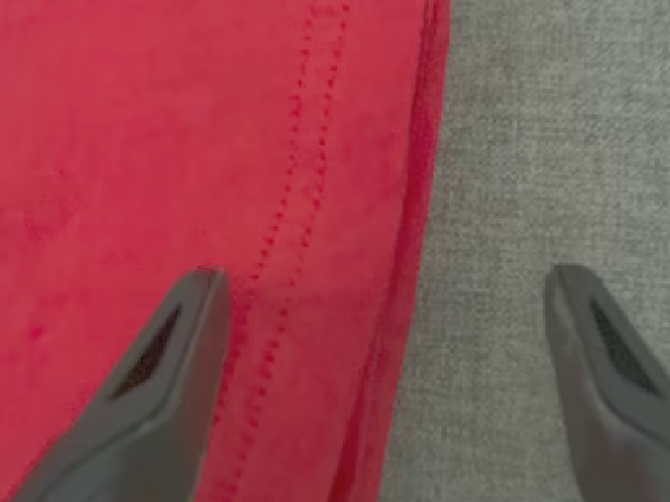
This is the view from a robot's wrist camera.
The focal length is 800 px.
Prompt: Along the viewing direction, how far away is the spot at (152, 239)? Give it in cm.
Response: 11.7

Prompt: The spot at (369, 140): more than 6.3 cm from the lens or not? Return a boolean.
Response: true

Prompt: I'd like to know the distance between the spot at (267, 20) and the spot at (26, 186). Give it in cm.
Response: 4.3

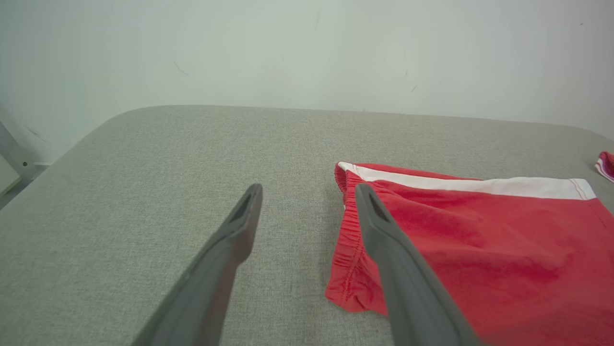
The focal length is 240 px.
Prompt: Along the viewing direction, how far away is the spot at (51, 94)? Give it in cm.
Response: 54.9

Prompt: The spot at (478, 54): more than 85 cm from the lens or not? Return a boolean.
Response: false

Prompt: I'd like to know the distance between the spot at (389, 180) and the spot at (516, 296). Give it in cm.
Response: 12.0

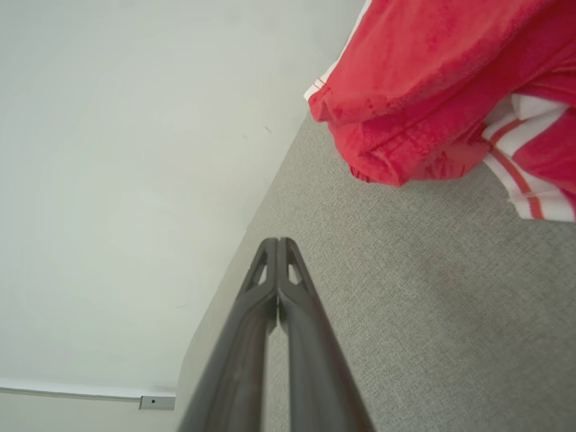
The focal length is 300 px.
Prompt: Along the viewing direction, how far away is the spot at (158, 312)? Give it in cm.
Response: 81.6

Prompt: The spot at (156, 275): more than 160 cm from the lens or not? Return a boolean.
Response: false

Prompt: I'd like to know the distance between the spot at (130, 158) and the spot at (158, 312). Give it in cm.
Response: 46.5

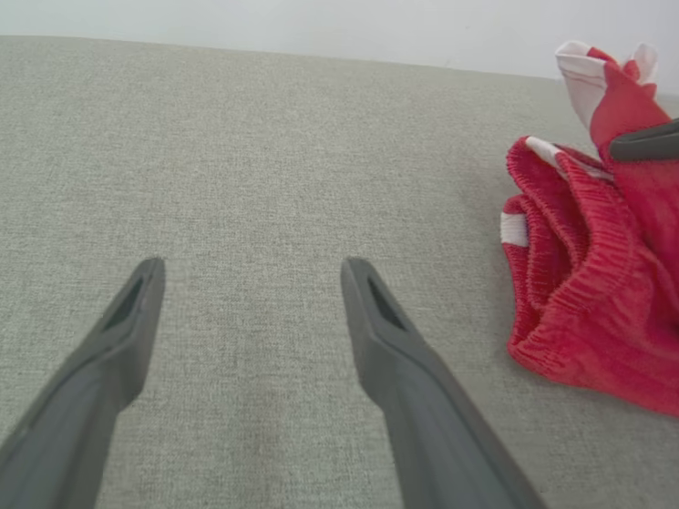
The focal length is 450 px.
Prompt: Along the viewing direction, how far away is the spot at (143, 451)? Give it in cm.
Response: 15.3

Prompt: The spot at (523, 339): more than 32 cm from the lens or not? Return a boolean.
Response: false

Prompt: I'd like to know the distance between the spot at (143, 451) and the spot at (457, 286). Give it in cm.
Response: 15.6

